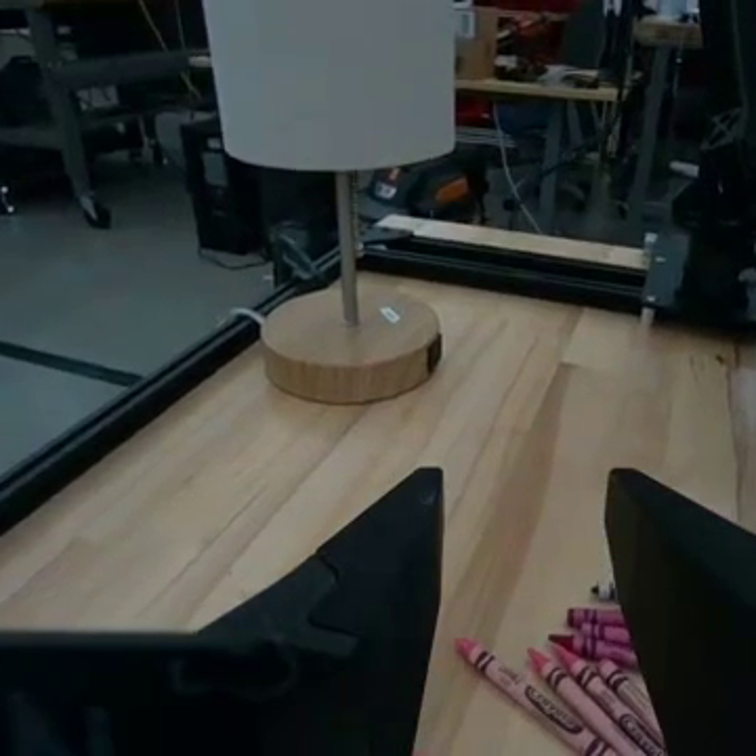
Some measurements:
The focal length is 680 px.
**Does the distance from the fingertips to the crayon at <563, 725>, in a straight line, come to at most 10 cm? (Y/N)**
N

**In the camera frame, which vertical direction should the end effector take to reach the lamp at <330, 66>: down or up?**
Up

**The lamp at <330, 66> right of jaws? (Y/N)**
N

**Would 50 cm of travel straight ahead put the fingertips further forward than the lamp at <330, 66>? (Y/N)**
Y

